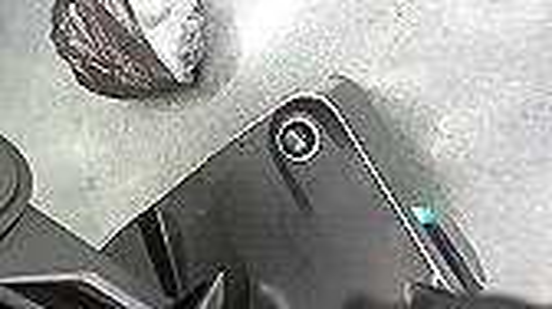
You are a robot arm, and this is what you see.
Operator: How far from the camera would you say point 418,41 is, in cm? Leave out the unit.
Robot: 52.5
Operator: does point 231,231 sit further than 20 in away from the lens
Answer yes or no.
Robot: no
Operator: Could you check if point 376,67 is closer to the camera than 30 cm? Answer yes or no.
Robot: no
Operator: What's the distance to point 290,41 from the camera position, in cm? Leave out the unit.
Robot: 63.4
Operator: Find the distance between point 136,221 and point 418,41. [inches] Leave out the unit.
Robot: 24.1
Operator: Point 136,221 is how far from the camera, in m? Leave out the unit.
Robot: 0.559
